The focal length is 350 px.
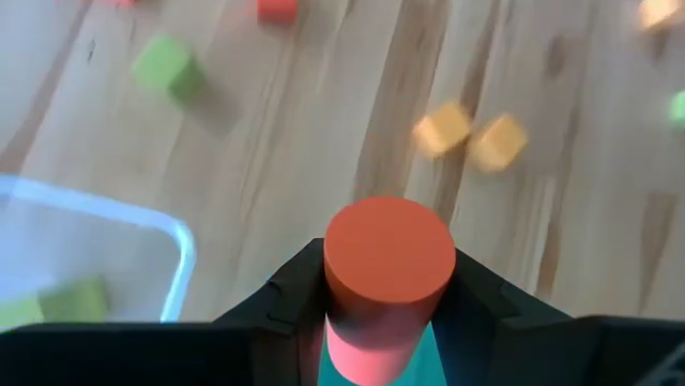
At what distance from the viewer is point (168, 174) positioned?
0.825ft

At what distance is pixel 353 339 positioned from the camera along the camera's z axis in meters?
0.09

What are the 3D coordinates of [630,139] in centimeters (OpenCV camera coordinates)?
(27.0, -5.3, 32.4)

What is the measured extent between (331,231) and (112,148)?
0.23 meters

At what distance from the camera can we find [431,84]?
0.964ft

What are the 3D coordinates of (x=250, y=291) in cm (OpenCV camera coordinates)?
(-6.9, 7.0, 25.5)

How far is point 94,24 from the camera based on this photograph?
0.25m

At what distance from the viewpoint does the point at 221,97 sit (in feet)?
0.86

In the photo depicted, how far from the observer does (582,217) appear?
12.11 inches

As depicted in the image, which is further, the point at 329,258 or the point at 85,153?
the point at 85,153

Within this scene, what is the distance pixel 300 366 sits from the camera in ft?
0.22

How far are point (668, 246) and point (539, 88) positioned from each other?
0.625 feet

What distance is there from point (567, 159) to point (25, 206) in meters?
0.43

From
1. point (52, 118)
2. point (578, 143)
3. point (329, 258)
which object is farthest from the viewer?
point (578, 143)

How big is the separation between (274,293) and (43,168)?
26.0cm

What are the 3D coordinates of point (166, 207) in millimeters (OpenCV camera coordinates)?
(-129, 8, 249)

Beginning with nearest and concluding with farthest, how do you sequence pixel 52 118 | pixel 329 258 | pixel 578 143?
1. pixel 329 258
2. pixel 52 118
3. pixel 578 143

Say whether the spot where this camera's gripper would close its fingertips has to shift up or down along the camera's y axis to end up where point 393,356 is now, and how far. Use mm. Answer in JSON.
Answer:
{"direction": "down", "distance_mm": 24}

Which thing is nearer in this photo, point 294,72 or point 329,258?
point 329,258

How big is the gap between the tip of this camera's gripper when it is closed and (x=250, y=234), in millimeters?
169

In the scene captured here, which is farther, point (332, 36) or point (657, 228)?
point (657, 228)

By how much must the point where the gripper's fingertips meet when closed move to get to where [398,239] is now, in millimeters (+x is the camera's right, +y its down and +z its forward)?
(3, -9, -27)

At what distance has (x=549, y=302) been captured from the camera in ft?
0.97

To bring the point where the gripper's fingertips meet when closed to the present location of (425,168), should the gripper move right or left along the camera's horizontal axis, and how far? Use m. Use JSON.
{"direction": "right", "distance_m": 0.056}

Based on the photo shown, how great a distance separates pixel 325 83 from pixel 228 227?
0.446 feet

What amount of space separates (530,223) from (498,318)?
0.889ft

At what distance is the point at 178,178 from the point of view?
25.3 cm
